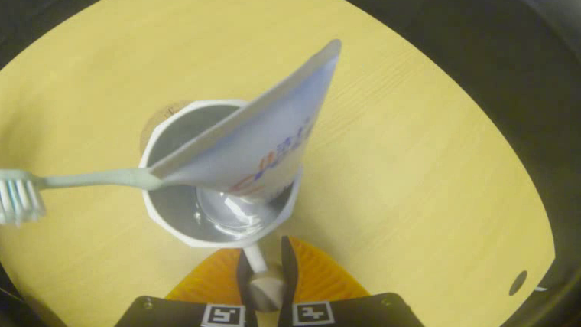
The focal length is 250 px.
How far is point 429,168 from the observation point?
26.3cm

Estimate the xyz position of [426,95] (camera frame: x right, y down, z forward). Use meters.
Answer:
(0.192, -0.103, 0.301)

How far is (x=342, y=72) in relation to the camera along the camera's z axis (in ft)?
0.948

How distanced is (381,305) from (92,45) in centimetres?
47.9

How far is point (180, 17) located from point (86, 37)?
0.613 feet

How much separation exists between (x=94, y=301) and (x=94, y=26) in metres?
0.491

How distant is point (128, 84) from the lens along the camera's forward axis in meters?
0.248

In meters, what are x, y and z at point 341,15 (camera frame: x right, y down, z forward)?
(0.090, -0.264, 0.334)

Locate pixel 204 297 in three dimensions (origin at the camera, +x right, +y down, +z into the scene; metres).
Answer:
(-0.031, 0.060, 0.081)

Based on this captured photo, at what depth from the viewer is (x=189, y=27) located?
0.948ft

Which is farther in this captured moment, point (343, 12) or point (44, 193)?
point (343, 12)

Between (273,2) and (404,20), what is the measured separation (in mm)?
267

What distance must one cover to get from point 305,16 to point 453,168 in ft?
1.026

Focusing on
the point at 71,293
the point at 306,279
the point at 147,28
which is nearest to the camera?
the point at 306,279

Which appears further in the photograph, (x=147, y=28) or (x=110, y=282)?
(x=147, y=28)

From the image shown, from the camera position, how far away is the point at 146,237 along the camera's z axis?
19.7 cm

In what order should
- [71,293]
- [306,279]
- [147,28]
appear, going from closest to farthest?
[306,279] < [71,293] < [147,28]

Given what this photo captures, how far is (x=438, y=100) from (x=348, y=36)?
0.537 feet

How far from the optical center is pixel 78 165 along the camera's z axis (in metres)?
0.208

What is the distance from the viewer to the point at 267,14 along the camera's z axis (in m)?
0.311

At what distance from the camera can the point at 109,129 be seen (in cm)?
22.7

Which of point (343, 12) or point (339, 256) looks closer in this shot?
point (339, 256)

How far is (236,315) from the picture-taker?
6.8 centimetres
